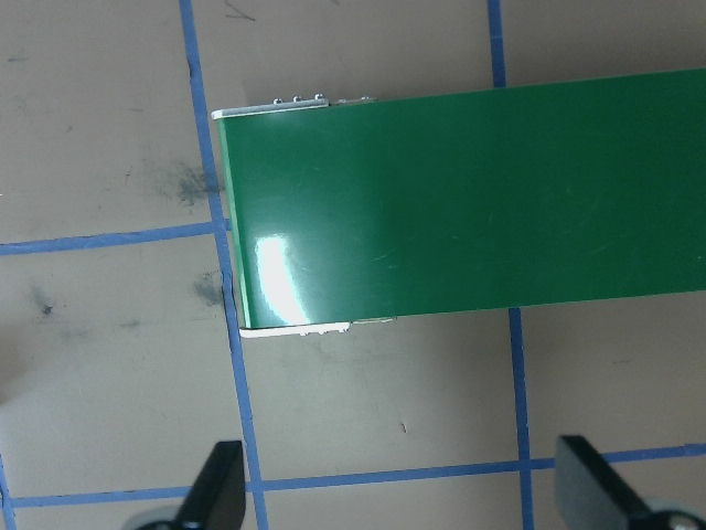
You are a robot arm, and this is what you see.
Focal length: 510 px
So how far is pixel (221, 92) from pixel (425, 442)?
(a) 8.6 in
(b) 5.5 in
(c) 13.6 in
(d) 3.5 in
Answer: (c) 13.6 in
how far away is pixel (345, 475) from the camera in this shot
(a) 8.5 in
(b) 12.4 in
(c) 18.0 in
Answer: (c) 18.0 in
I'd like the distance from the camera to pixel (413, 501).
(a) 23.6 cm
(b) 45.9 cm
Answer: (b) 45.9 cm
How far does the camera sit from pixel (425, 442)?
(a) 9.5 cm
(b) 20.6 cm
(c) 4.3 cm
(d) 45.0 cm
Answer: (d) 45.0 cm
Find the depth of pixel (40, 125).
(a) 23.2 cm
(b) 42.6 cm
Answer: (b) 42.6 cm
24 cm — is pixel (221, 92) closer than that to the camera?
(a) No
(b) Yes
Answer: (a) No
